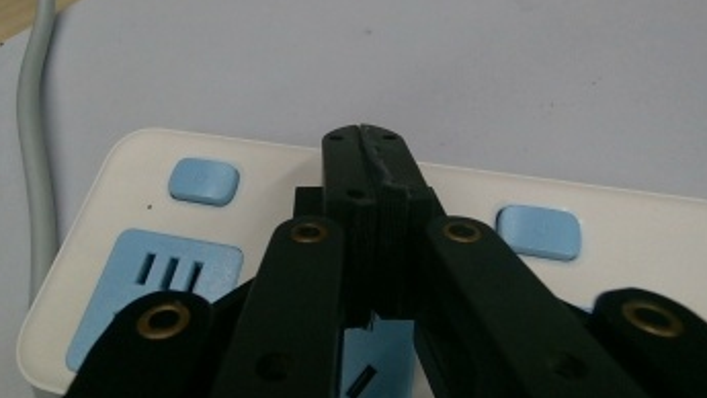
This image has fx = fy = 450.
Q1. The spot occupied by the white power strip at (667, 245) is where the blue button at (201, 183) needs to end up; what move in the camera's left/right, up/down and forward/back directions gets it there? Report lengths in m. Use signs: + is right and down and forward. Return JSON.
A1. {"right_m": 0.110, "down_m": 0.013, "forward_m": -0.016}

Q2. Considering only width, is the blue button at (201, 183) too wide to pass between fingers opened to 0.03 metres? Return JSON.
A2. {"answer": false}

